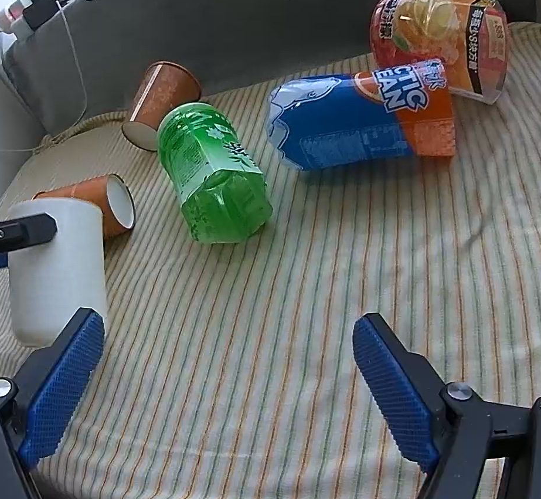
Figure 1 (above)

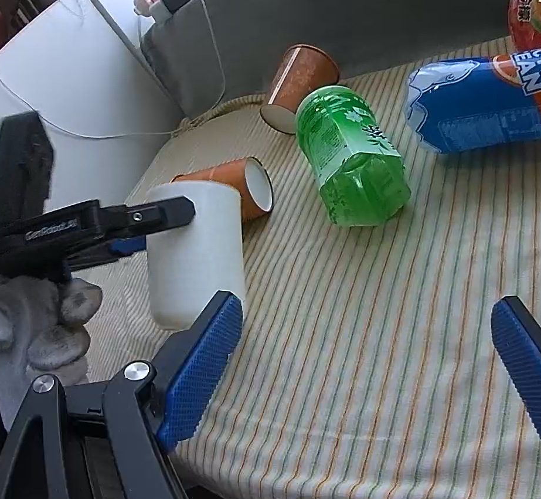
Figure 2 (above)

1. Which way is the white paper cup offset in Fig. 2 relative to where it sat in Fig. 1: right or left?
right
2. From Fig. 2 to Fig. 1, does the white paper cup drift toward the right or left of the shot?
left
